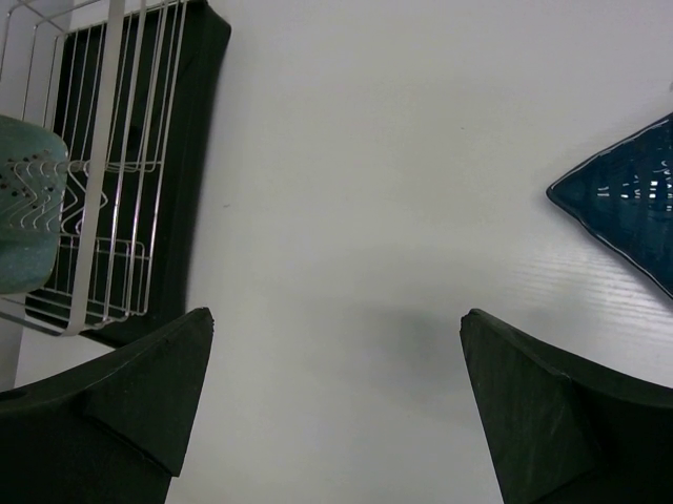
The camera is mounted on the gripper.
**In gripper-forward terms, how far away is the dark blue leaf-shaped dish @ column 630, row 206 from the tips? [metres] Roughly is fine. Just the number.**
0.12

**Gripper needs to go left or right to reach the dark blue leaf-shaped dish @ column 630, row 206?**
right

